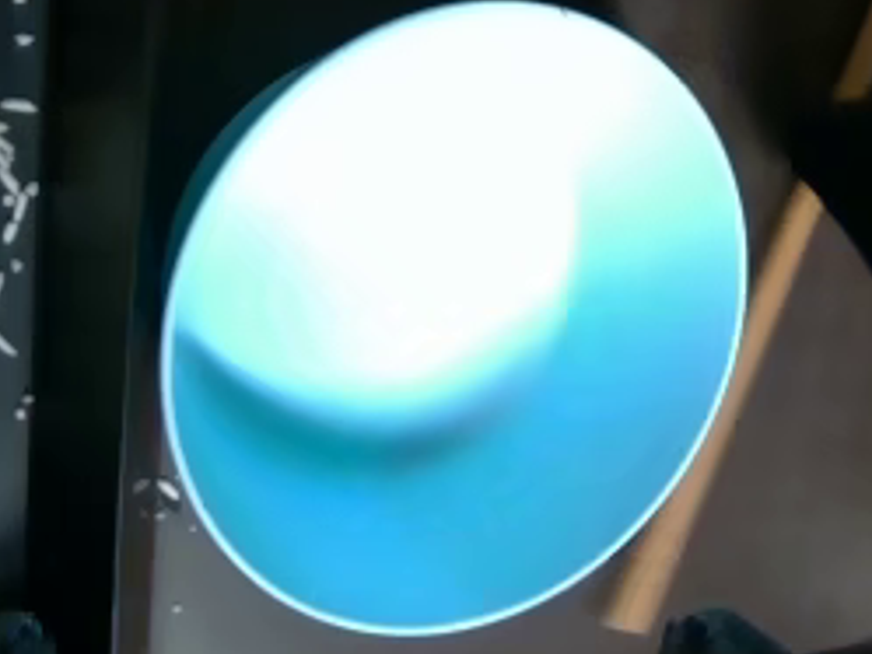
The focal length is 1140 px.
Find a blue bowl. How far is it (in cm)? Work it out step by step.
Position in the image: (457, 299)
Edges: (166, 318), (740, 318)
Size in the image = 740 - 166 = 574 px
Physical size: about 11.6 cm
Distance = focal length * physical size / size in the image = 1140 * 11.6 / 574 = 23.0 cm
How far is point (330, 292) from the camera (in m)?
0.241
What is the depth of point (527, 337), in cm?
25.9
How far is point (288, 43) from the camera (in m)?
0.228
